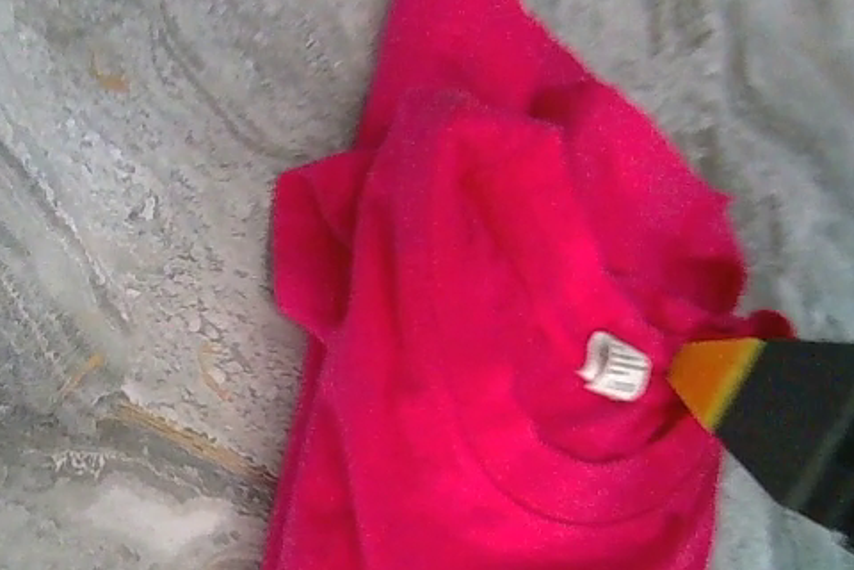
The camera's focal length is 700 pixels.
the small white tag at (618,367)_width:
1.8 centimeters
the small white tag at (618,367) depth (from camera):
22.9 centimeters
